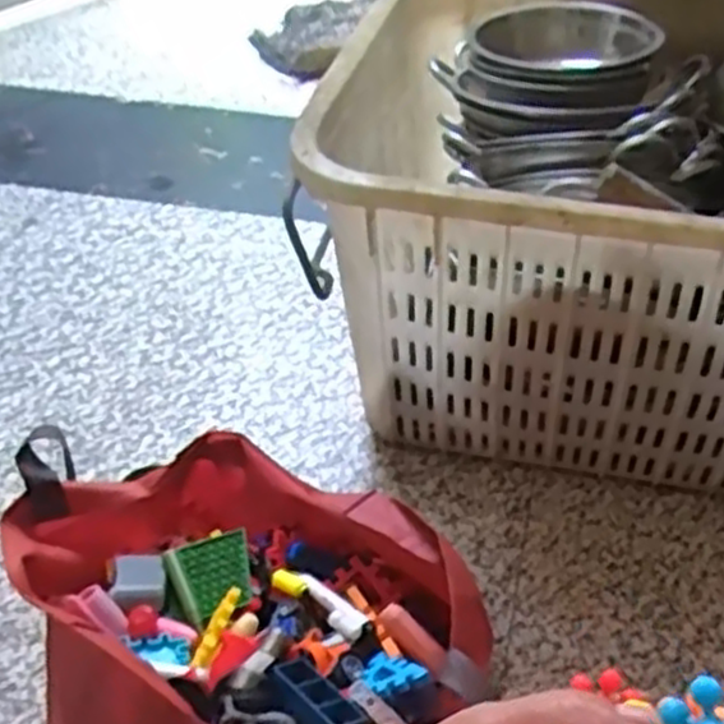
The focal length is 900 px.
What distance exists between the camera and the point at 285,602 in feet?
2.18

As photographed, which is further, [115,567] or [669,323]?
[669,323]

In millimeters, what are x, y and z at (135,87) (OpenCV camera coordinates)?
(-428, -525, 1861)

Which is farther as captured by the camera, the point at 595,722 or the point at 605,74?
the point at 605,74

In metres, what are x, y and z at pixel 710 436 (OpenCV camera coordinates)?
(0.349, 0.074, 0.870)

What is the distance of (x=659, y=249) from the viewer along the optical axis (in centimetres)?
73.5

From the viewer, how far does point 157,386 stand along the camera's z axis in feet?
3.82

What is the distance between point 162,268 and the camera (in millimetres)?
1355

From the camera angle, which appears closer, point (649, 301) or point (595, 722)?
point (595, 722)

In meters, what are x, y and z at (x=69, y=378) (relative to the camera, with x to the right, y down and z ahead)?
(-0.363, 0.024, 1.191)

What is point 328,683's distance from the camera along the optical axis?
579 millimetres

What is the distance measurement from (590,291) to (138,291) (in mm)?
733

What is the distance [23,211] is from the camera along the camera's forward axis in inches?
59.36

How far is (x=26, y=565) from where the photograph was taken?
63.8cm

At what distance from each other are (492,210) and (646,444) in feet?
1.07

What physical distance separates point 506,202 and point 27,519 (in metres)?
0.45

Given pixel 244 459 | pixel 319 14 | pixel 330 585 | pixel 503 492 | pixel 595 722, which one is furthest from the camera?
pixel 319 14

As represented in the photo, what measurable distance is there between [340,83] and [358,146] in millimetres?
103

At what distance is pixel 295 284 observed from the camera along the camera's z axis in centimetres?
130.3

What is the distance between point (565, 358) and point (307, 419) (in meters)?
0.38

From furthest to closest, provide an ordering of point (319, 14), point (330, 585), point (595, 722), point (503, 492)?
1. point (319, 14)
2. point (503, 492)
3. point (330, 585)
4. point (595, 722)

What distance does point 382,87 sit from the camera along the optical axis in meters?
1.04

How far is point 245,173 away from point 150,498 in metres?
0.87
